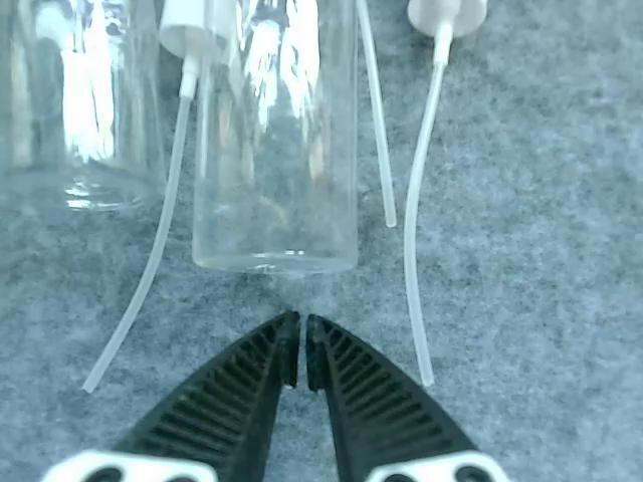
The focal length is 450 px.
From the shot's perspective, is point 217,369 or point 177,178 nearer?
point 217,369

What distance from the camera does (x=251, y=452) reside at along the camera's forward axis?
84 millimetres

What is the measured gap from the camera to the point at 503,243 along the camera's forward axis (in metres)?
0.13

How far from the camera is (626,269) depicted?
13.0cm

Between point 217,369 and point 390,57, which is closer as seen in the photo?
point 217,369

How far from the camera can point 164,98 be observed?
0.15 metres

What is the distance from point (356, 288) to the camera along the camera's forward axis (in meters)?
0.14

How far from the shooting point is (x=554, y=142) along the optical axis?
0.14 metres

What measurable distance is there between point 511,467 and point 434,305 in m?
0.05

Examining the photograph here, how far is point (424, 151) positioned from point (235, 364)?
3.28 inches

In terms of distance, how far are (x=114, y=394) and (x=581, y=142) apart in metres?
0.16

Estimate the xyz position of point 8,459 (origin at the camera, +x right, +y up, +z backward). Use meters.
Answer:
(-0.098, -0.066, -0.135)

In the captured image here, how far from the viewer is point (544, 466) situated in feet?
0.41

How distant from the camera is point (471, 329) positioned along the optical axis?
131 millimetres

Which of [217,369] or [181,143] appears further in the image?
[181,143]

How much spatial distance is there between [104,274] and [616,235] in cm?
15.4

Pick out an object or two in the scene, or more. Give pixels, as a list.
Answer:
- bottle (276,132)

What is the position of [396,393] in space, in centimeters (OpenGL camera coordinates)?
(1.3, -3.2, -9.5)
